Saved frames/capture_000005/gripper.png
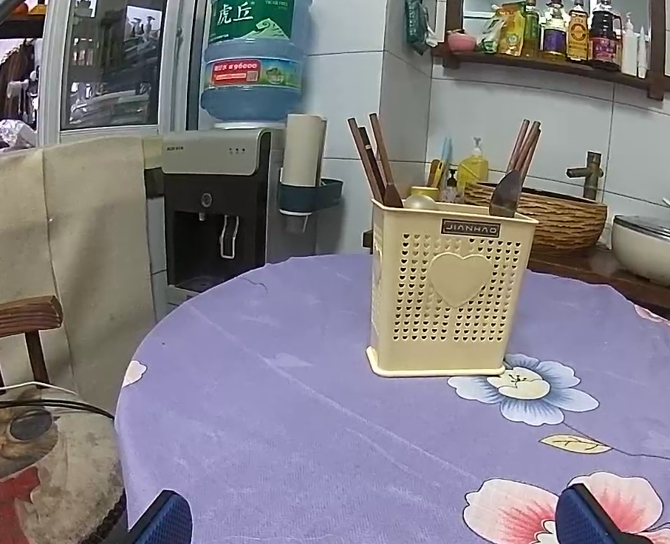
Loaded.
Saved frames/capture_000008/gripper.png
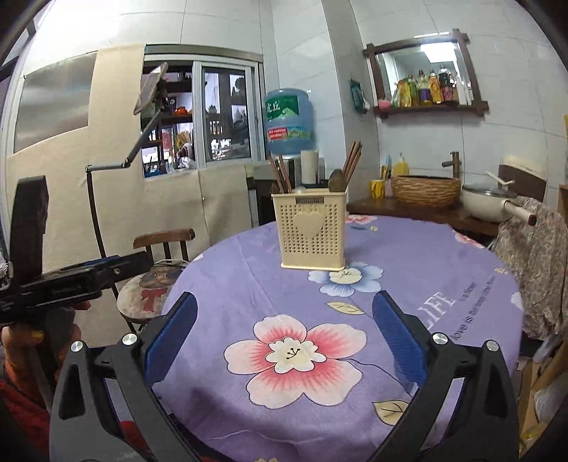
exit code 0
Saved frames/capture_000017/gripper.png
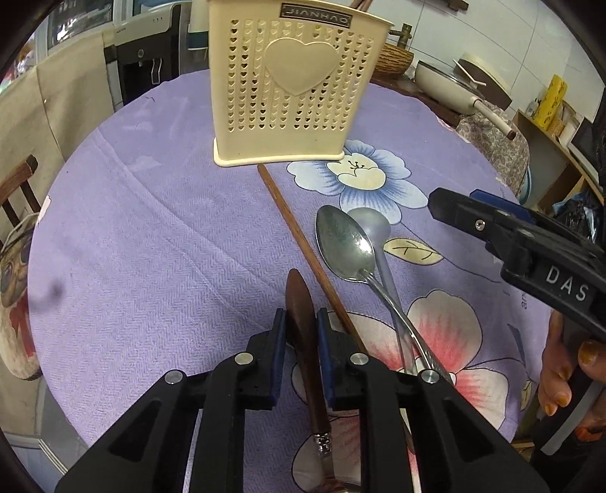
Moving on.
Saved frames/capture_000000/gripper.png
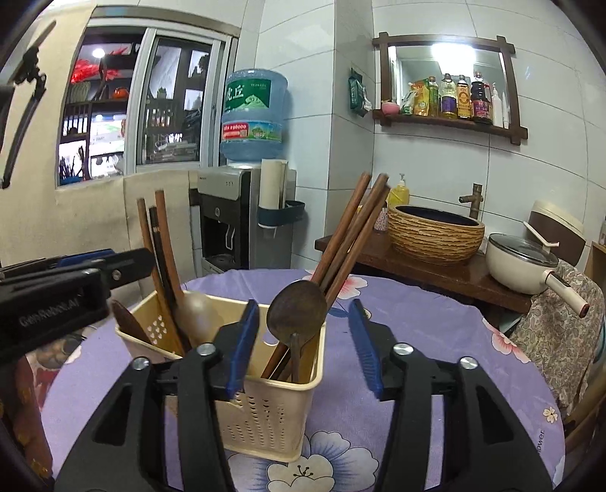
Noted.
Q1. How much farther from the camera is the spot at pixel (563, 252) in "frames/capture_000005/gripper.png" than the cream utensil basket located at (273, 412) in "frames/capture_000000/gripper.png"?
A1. 0.881 m

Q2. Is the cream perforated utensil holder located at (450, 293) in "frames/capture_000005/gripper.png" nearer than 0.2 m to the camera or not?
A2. no

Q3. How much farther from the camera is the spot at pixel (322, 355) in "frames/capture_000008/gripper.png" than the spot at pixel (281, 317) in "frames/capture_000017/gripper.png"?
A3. 0.111 m

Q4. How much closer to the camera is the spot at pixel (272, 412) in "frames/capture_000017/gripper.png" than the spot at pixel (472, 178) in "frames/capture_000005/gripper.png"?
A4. 1.242 m

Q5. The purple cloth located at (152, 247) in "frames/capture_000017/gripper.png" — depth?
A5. 0.139 m

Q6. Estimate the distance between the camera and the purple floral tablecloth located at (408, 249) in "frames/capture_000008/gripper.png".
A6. 0.467 m

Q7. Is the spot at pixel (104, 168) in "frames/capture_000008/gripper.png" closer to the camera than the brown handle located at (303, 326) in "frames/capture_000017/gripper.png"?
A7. no

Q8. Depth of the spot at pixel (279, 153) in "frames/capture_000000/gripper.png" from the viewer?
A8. 0.919 m

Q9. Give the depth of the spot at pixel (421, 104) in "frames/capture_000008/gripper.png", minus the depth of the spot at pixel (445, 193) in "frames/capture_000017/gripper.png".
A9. 0.819 m

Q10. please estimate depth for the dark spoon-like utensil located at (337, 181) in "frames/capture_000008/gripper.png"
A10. 0.406 m

